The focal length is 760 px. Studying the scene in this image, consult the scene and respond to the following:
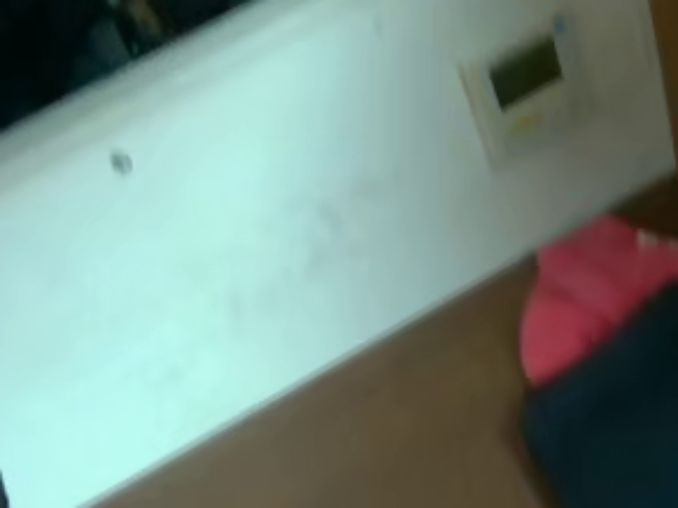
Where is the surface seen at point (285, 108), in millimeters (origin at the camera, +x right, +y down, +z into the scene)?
(-52, -142, 737)

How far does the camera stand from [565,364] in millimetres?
718

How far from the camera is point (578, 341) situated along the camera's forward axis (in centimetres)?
73.5

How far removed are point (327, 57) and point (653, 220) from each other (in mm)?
427

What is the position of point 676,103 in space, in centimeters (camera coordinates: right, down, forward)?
(39.2, -17.4, 85.7)

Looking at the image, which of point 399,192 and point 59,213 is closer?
point 59,213

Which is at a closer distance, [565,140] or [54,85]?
[54,85]

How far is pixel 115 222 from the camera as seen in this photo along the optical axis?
73.5cm

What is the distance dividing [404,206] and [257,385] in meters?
0.26

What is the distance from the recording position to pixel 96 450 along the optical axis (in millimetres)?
837

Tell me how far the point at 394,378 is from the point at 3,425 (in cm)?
40.9

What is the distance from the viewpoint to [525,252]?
90.8 centimetres

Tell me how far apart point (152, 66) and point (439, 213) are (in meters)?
0.35

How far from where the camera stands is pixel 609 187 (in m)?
0.91

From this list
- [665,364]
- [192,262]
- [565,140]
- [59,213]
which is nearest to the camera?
[665,364]

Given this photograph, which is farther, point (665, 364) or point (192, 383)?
point (192, 383)

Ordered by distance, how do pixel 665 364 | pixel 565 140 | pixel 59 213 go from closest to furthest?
pixel 665 364 → pixel 59 213 → pixel 565 140

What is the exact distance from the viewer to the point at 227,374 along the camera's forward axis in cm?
84.9

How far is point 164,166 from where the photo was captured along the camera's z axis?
28.57 inches

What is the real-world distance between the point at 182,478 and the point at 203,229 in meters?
0.28

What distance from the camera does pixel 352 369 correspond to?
86.9cm

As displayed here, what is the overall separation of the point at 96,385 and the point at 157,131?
0.923ft

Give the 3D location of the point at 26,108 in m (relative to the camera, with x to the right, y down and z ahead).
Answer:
(-0.273, -0.128, 0.667)
